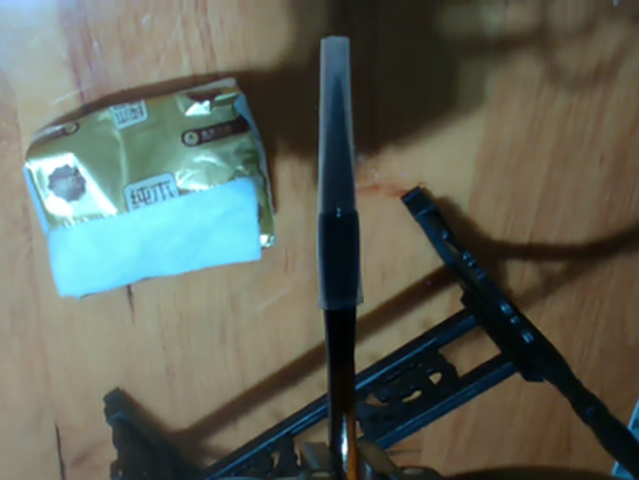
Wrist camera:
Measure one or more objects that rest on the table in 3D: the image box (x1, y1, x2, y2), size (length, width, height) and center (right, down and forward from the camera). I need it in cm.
1. gold tissue pack: [24, 79, 275, 248], [12.3, 6.8, 6.4], [-9.4, -4.9, 39.0] cm

